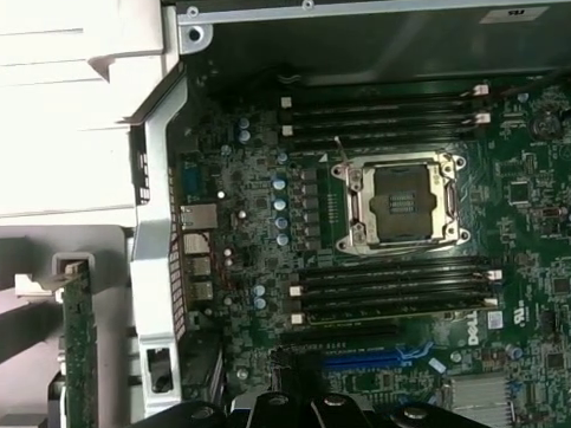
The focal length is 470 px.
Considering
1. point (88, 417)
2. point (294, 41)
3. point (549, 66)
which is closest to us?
point (294, 41)

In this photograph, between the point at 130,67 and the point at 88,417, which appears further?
the point at 88,417

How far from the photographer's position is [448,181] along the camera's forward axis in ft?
1.166

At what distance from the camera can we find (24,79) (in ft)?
1.188

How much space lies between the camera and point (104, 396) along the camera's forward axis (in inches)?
14.01

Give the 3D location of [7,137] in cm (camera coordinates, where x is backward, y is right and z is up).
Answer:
(-36.2, -22.1, 6.1)

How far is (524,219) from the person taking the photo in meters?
0.361

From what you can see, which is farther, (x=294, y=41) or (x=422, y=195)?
(x=422, y=195)

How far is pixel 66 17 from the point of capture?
36.2 centimetres

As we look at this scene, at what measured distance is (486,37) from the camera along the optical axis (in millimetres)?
277

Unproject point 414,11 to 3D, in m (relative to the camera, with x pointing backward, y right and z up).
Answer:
(-0.216, 0.059, 0.092)

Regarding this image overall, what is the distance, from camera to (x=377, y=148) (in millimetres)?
354

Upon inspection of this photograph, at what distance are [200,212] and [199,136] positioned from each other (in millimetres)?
64

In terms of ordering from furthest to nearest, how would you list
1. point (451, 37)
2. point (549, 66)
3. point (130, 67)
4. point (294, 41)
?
point (549, 66) > point (451, 37) > point (294, 41) > point (130, 67)

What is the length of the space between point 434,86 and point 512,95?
0.058 metres

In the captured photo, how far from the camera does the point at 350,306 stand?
0.351 meters

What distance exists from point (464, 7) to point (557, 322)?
0.261 meters

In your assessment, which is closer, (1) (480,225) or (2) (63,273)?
(2) (63,273)

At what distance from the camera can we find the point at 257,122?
349mm

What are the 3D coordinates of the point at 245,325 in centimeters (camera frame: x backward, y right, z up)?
(-35.0, -3.1, -8.5)

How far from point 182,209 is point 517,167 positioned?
253mm

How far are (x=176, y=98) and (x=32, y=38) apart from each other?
225mm

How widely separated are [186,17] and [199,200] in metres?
0.161
